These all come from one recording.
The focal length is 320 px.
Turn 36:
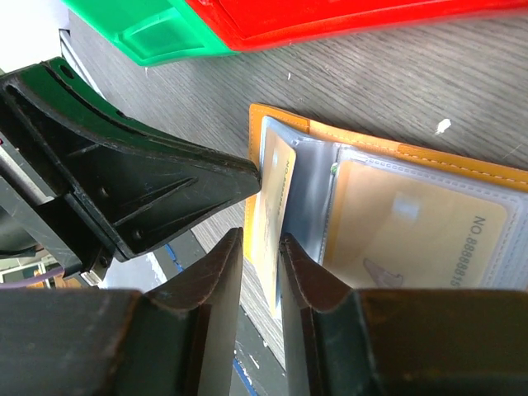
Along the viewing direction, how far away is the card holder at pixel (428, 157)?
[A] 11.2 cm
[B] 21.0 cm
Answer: A
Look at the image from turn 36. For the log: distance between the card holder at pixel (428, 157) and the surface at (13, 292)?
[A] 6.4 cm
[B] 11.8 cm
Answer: B
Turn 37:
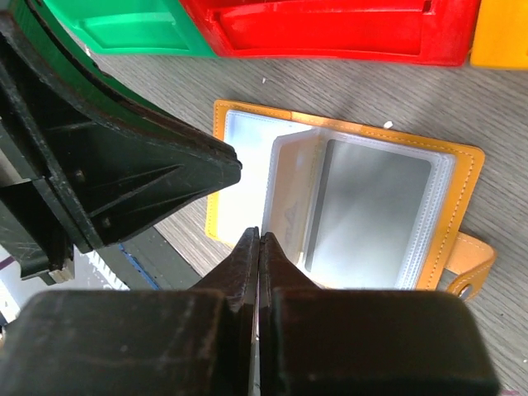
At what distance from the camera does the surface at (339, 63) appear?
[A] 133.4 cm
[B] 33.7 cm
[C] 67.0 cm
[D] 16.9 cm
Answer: D
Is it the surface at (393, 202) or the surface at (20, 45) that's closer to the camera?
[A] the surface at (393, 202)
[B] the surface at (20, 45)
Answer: B
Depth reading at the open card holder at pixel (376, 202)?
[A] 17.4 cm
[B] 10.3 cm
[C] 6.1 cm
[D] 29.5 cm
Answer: A
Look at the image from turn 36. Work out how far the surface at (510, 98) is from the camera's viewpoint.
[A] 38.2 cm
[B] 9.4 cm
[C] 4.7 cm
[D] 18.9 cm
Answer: B
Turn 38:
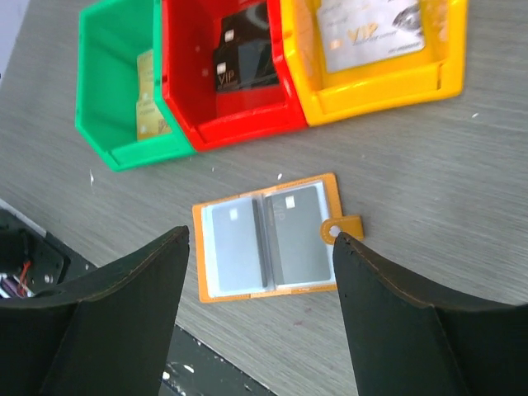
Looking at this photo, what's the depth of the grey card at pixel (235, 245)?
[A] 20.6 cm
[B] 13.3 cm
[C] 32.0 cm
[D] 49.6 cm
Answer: C
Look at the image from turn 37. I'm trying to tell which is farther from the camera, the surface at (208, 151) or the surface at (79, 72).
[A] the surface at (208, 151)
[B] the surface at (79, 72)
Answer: A
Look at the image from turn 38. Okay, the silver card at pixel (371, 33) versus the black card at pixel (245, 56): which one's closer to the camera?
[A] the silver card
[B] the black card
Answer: A
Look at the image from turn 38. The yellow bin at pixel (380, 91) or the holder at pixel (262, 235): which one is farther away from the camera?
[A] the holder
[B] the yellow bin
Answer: A
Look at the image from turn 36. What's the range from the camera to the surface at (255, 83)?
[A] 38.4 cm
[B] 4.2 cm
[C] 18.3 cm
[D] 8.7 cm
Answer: C
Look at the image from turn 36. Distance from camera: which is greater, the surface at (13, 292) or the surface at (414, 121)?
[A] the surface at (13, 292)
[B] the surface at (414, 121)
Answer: B
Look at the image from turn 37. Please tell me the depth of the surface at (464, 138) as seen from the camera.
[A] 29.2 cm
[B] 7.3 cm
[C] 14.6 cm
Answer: C
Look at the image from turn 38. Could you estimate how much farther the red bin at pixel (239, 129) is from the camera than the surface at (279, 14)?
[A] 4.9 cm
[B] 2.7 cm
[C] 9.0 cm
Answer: A
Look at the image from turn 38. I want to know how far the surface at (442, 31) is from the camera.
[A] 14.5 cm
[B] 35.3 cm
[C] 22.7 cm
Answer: C
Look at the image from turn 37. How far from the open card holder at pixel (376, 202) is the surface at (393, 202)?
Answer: 0.9 cm
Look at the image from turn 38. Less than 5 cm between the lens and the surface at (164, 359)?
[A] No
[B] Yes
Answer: A
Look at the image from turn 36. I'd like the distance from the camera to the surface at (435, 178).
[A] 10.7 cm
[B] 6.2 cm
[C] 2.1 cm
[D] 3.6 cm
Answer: A
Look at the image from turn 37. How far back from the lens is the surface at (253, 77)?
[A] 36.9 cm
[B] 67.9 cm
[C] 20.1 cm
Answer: C
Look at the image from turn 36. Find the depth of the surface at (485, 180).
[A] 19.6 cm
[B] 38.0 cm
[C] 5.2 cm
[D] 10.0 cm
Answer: D
